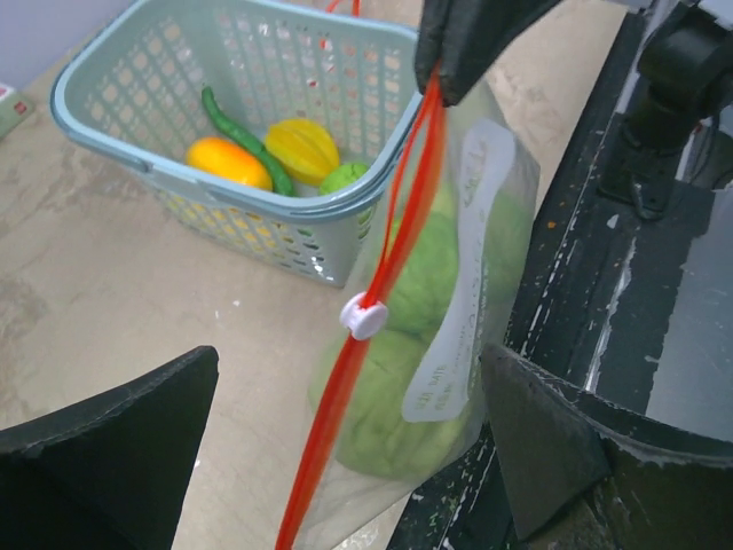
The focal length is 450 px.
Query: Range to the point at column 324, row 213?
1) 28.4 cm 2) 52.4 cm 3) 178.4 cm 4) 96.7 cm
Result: 1
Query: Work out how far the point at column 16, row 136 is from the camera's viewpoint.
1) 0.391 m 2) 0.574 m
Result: 2
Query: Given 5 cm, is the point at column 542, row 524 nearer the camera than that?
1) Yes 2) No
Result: 2
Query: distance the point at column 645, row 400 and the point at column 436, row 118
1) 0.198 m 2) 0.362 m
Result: 2
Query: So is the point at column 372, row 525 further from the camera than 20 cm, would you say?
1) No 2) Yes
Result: 2
